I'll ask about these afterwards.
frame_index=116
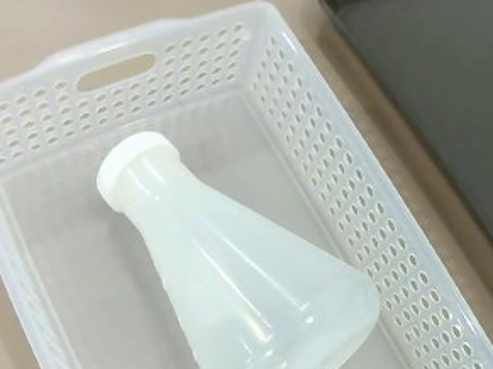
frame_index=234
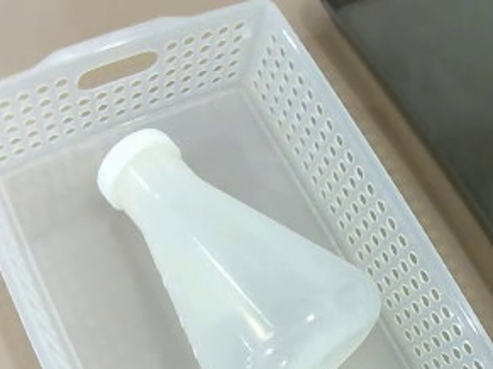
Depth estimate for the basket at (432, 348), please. 13.7 inches
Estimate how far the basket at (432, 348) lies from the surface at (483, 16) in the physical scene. 13.2 inches
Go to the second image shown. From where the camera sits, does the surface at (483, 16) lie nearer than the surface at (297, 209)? no
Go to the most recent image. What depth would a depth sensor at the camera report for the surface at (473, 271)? 16.2 inches
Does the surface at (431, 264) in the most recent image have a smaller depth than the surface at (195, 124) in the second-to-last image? yes
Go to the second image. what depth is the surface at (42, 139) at 15.0 inches
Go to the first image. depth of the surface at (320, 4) 18.3 inches
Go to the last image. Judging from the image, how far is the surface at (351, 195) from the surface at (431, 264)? 2.8 inches
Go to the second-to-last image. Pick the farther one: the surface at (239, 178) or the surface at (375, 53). the surface at (375, 53)
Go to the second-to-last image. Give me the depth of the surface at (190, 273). 12.2 inches
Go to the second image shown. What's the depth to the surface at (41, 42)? 17.4 inches
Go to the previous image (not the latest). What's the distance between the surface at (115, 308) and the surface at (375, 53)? 11.3 inches
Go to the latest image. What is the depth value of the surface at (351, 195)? 14.7 inches
